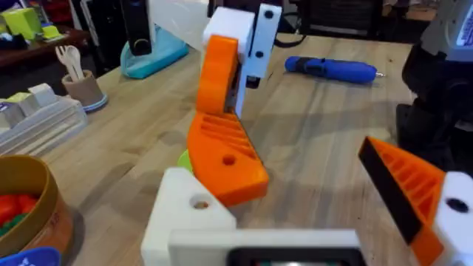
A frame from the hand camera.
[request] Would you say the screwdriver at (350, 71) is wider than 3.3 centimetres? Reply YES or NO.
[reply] YES
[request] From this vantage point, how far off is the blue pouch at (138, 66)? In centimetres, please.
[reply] 66.7 centimetres
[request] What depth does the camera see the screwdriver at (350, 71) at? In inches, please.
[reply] 23.4 inches
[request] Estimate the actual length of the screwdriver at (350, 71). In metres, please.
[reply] 0.235 metres
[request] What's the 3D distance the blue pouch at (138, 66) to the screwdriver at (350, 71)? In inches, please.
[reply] 19.7 inches
